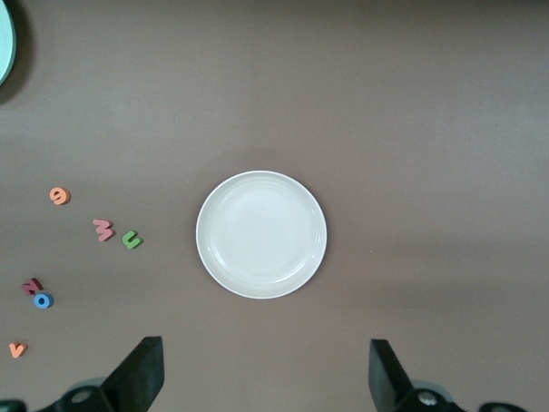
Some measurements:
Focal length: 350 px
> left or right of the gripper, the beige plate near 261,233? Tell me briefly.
Relative to the gripper, the beige plate near 261,233 is on the left.
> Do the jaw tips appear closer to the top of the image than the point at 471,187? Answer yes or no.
No.
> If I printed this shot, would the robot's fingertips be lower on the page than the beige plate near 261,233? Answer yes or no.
Yes.
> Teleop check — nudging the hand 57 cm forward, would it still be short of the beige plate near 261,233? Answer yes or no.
No.
